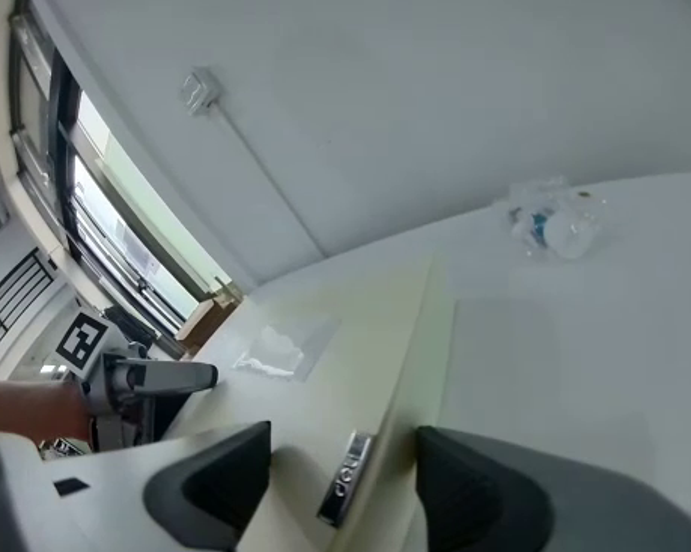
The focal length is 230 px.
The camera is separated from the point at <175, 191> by fifty-nine centimetres.
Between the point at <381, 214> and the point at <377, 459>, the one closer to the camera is the point at <377, 459>.
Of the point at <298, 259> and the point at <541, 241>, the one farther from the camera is the point at <298, 259>.
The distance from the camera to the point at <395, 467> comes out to seven centimetres.
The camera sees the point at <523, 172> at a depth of thirty-three centimetres.
